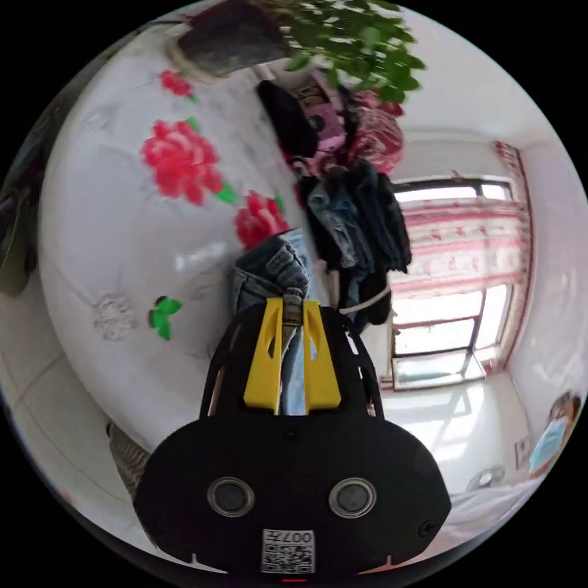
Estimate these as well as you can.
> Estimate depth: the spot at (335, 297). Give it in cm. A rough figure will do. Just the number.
88
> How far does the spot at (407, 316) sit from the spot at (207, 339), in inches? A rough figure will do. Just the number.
122
